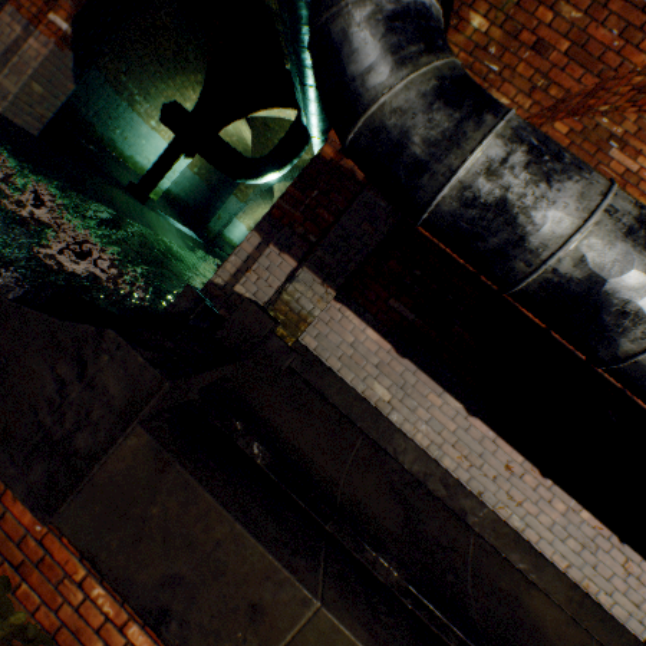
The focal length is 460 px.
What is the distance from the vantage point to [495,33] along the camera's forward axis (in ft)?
13.0

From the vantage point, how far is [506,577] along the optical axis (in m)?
4.15

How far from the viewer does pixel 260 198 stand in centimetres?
2913

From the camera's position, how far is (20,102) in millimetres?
4967

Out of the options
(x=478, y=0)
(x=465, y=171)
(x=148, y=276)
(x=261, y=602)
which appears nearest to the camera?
(x=465, y=171)

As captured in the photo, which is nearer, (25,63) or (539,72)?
(539,72)

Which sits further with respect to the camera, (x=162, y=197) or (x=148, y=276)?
(x=162, y=197)

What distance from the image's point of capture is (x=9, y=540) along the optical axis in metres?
2.40

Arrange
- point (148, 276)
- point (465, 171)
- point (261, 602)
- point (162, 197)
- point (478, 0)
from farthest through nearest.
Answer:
1. point (162, 197)
2. point (148, 276)
3. point (478, 0)
4. point (261, 602)
5. point (465, 171)

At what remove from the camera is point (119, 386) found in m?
2.29

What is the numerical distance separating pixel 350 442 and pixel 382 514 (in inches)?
26.2

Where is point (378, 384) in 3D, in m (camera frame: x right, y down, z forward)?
(0.51, 0.58, 4.57)

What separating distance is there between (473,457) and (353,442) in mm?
1184

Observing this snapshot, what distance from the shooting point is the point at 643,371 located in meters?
1.99

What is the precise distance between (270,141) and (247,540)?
13739mm

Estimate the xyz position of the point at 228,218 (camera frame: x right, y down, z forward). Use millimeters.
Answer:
(-3198, -3500, 14956)

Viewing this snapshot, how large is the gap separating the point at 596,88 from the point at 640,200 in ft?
3.86

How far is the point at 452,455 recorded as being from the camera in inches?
178

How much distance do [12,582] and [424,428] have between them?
11.2ft

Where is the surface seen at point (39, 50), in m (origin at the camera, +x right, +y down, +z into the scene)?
(-3.26, -3.12, 4.83)

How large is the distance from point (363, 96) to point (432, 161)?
41cm

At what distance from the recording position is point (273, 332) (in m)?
4.38

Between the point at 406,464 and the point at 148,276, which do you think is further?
the point at 148,276
